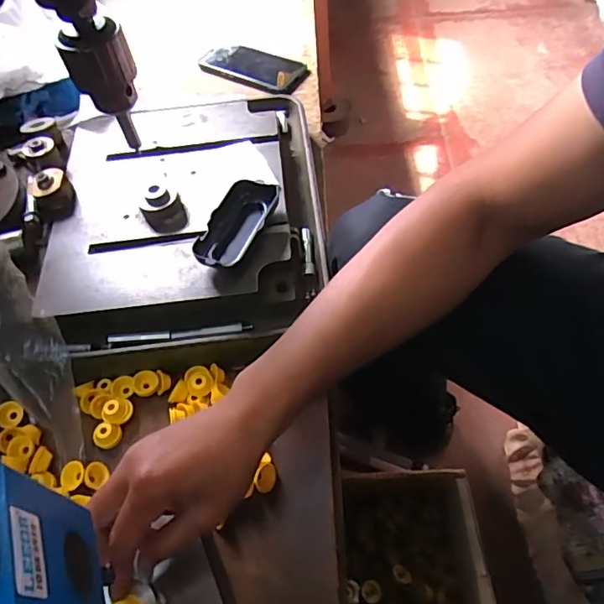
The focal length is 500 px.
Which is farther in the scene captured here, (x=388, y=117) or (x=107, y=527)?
(x=388, y=117)

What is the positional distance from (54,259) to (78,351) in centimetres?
10.8

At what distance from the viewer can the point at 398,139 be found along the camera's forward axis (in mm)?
1318

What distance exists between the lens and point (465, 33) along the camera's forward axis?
1503 millimetres

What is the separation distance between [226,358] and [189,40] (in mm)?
994

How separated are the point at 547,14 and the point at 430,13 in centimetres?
34.5

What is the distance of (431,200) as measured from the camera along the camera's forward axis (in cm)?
37.5

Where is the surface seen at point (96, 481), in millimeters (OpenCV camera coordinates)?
(-183, 159, 445)

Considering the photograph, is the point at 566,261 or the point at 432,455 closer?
the point at 566,261

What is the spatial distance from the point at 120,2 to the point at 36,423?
92.4 centimetres

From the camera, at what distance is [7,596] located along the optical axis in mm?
159

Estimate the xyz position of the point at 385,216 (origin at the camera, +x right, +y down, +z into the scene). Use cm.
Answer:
(7.5, -7.8, 45.1)

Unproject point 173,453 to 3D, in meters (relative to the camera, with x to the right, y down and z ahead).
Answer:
(-0.082, 0.097, 0.320)

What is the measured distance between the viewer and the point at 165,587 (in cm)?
35.7

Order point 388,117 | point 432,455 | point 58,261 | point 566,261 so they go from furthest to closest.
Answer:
point 388,117
point 432,455
point 58,261
point 566,261

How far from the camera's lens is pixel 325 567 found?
397mm

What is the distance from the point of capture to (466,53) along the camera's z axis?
1.45 metres

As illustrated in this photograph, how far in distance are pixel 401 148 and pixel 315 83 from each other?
60.0cm

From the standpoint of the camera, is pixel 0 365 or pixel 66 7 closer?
pixel 66 7

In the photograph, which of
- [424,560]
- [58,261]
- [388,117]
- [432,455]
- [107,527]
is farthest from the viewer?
[388,117]

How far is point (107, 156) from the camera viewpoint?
596 mm

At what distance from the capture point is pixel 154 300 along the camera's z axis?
47.4 cm

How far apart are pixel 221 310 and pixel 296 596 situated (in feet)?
0.81
